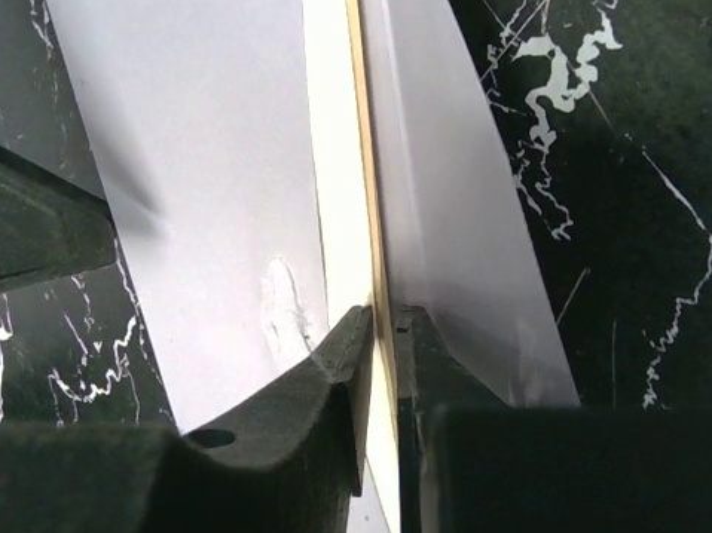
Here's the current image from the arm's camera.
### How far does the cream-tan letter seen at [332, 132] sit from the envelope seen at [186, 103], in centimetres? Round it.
around 5cm

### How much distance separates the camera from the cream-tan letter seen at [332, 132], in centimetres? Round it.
around 15cm

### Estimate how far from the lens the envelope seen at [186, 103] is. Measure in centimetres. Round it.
around 17cm

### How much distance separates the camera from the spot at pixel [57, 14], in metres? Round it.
around 0.19m

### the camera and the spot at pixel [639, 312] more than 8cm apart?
yes

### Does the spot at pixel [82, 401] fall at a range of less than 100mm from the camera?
no

